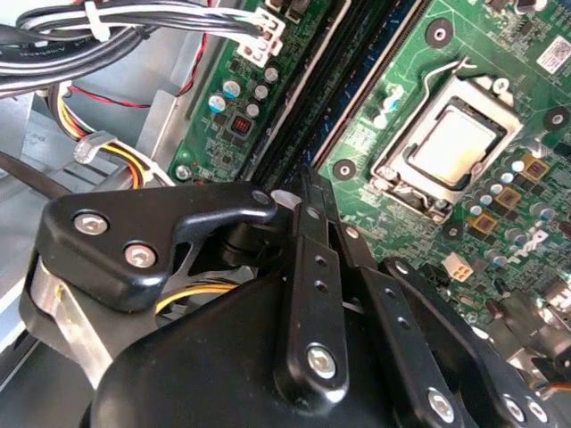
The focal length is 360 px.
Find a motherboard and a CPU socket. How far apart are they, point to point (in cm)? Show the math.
Motherboard: pixel (444, 158), depth ≈ 17.7 cm
CPU socket: pixel (457, 131), depth ≈ 17.1 cm
Gap in the image plane ≈ 1.3 cm
Depth gap = 17.7 - 17.1 = 0.6 cm
Straight-line distance = √(gap in the image plane² + depth gap²) = √(1.3² + 0.6²) = 1.4 cm
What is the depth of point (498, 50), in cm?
15.9
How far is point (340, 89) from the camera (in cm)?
16.3
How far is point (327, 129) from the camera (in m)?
0.170
